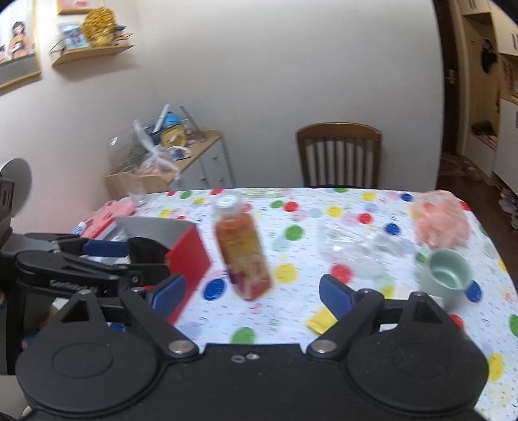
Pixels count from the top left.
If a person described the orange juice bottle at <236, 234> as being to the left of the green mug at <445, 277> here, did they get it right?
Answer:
Yes.
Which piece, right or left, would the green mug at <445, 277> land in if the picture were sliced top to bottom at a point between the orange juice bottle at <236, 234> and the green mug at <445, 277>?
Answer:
Right.
